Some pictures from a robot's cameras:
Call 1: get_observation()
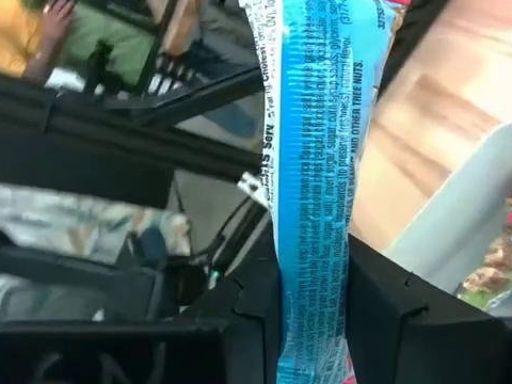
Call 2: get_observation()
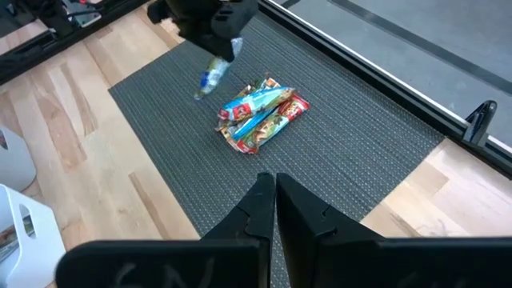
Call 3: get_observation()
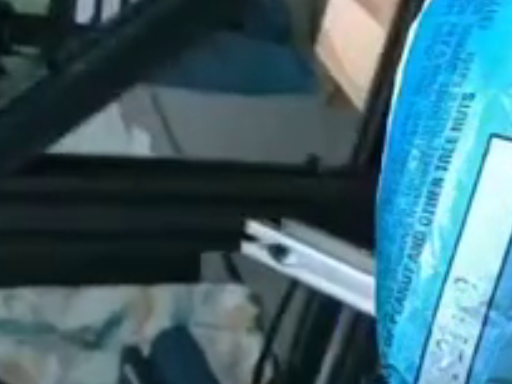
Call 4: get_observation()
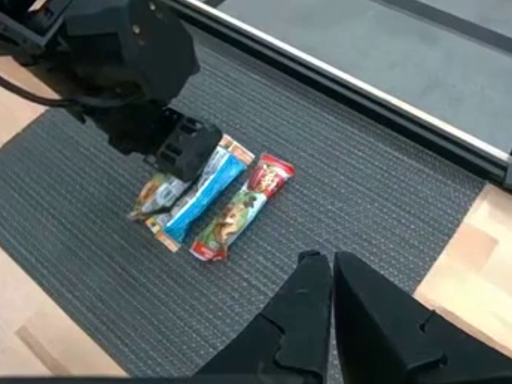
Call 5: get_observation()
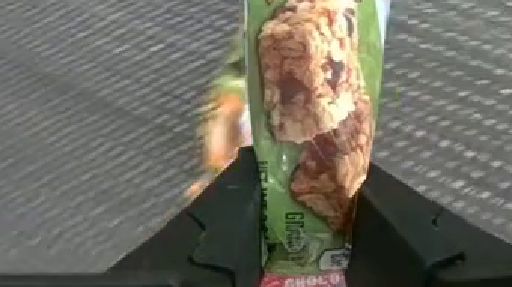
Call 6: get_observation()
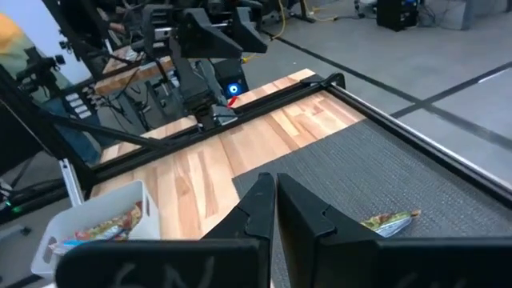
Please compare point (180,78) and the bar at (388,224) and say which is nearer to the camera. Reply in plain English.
Of point (180,78) and the bar at (388,224), the one in front from the camera's view is the bar at (388,224).

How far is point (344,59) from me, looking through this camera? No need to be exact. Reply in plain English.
The scene depth at point (344,59) is 2.92 meters.

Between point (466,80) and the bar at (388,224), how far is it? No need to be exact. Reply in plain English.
The Euclidean distance from the bar at (388,224) to point (466,80) measures 2.33 meters.

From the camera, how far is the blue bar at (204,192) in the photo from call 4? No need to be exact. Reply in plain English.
From where the picture was taken, the blue bar at (204,192) in the photo from call 4 is about 0.49 meters away.

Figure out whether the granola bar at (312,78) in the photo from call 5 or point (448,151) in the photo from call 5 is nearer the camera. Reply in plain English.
In the comparison between point (448,151) in the photo from call 5 and the granola bar at (312,78) in the photo from call 5, the closer to the camera is the granola bar at (312,78) in the photo from call 5.

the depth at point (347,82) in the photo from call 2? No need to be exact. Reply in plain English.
The camera is separated from point (347,82) in the photo from call 2 by 0.44 meters.

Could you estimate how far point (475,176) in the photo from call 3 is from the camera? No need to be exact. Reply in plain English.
The z-distance from the camera to point (475,176) in the photo from call 3 is 0.08 meters.

